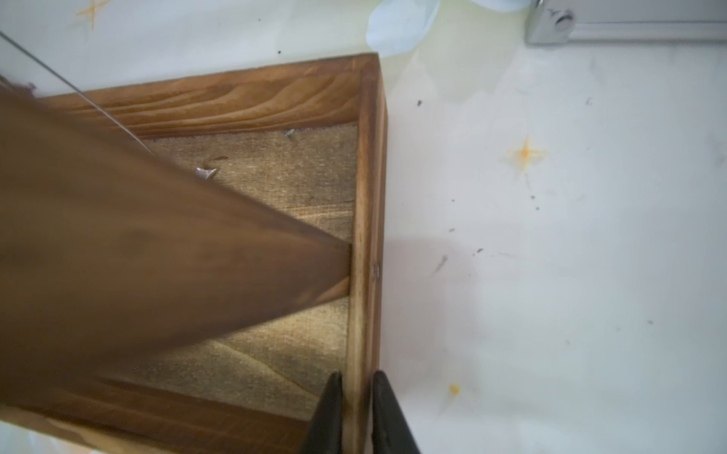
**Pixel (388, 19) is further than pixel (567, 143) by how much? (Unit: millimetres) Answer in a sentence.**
From the camera, pixel (388, 19) is more distant than pixel (567, 143) by 27 millimetres.

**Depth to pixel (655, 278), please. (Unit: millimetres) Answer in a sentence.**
In camera coordinates, pixel (655, 278) has a depth of 101 millimetres.

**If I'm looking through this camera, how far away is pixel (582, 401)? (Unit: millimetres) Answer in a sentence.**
Looking through the camera, pixel (582, 401) is about 102 millimetres away.

